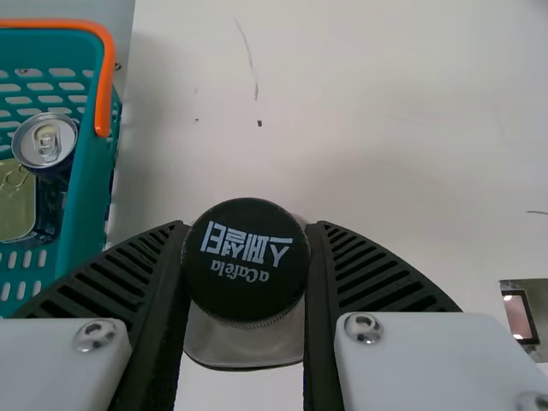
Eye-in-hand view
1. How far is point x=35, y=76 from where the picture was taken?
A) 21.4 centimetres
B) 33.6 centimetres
B)
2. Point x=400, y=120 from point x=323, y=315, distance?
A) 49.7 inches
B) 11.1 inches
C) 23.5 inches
B)
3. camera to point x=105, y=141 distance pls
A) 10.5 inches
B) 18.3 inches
A)
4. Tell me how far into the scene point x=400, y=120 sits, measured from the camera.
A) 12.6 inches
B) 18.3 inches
A)
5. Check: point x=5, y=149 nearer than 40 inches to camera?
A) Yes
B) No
A)
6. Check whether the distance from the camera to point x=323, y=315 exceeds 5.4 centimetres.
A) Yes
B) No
A)
